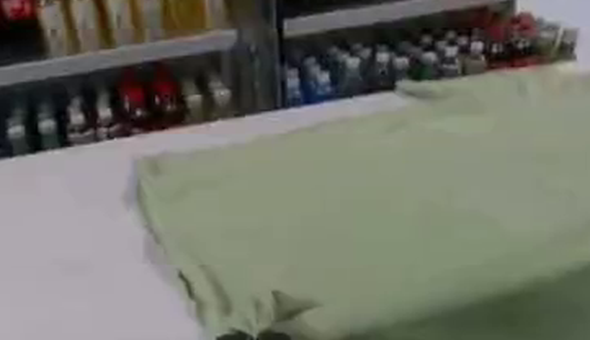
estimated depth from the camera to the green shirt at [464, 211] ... 41 centimeters
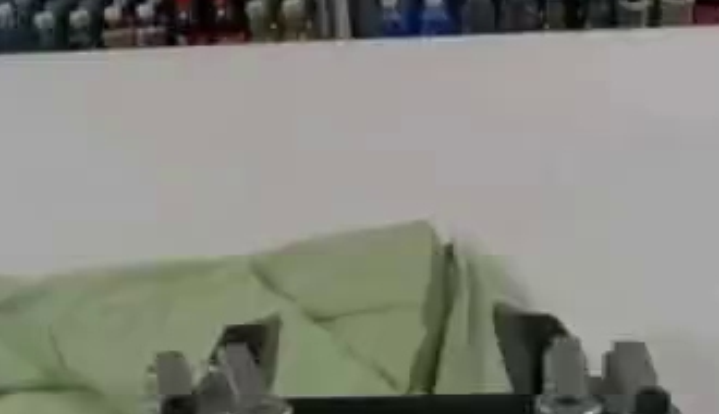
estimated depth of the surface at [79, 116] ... 55 centimeters
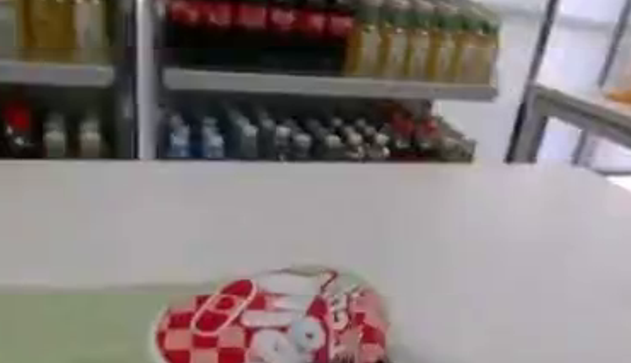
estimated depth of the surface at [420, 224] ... 50 centimeters
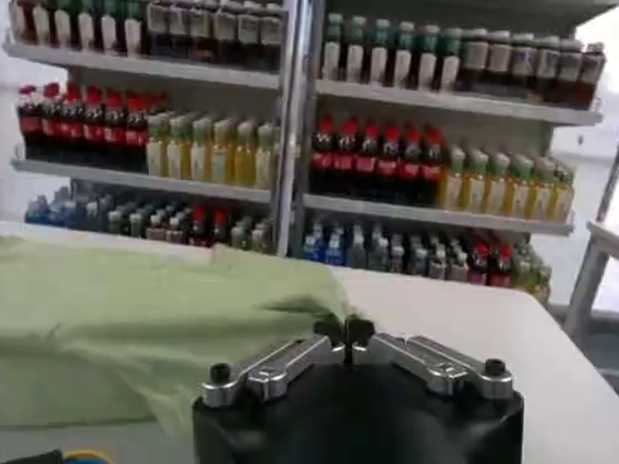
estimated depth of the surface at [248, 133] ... 138 centimeters
